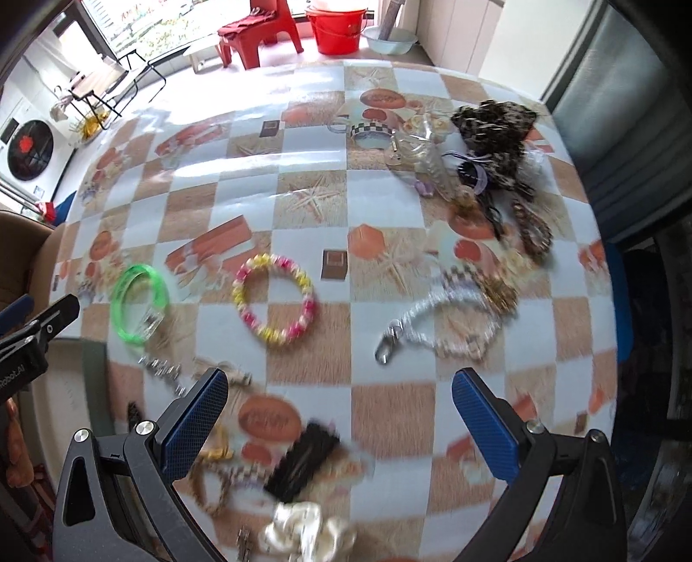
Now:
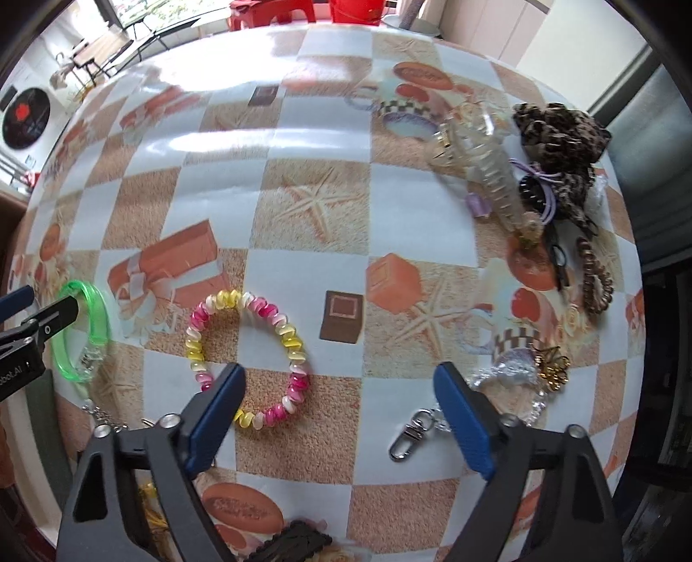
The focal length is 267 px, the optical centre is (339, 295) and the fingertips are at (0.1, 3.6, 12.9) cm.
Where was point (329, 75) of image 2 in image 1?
[314, 108]
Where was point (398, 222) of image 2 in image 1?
[367, 204]
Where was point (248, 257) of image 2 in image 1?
[272, 235]
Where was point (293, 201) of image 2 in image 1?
[298, 199]
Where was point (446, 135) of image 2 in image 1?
[394, 143]
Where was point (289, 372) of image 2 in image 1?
[302, 302]
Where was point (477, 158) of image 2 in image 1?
[418, 156]
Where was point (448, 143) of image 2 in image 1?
[396, 149]
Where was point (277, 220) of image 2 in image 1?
[289, 211]
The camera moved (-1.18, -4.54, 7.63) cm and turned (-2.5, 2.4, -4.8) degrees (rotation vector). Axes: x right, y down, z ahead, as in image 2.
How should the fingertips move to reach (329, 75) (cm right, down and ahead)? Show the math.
In image 1: (314, 108)
Lens distortion: too large to triangulate
Estimated depth ≈ 16.1 cm
Right of the camera ≈ -0.8 cm
Down from the camera ≈ -17.8 cm
From the fingertips = (right, down, depth) − fingertips = (-0.8, -17.8, 16.1) − (0.1, 3.6, 12.9) = (-0.9, -21.4, 3.2) cm
If I closed now, would that point be between the fingertips? no
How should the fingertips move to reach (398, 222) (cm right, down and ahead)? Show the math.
In image 1: (367, 204)
Lens distortion: small
With the camera's turn undone = (367, 204) rotated by (2.5, -2.4, 4.8) degrees = (364, 193)
Disparity in x = 364 − 398 = -34 px
Pixels from centre = 364 − 339 = 25 px
Depth = (focal length × move right − pixels from centre × move ahead) ÷ disparity = (267 × (-1.18) − 25 × 7.63) ÷ (-34) = (-315.06 − 190.75) ÷ (-34) = -505.81 ÷ (-34) = 14.9 cm
Right of the camera ≈ 3.5 cm
Down from the camera ≈ -4.3 cm
From the fingertips = (right, down, depth) − fingertips = (3.5, -4.3, 14.9) − (0.1, 3.6, 12.9) = (3.4, -7.9, 2.0) cm
If I closed now, would that point be between the fingertips? no
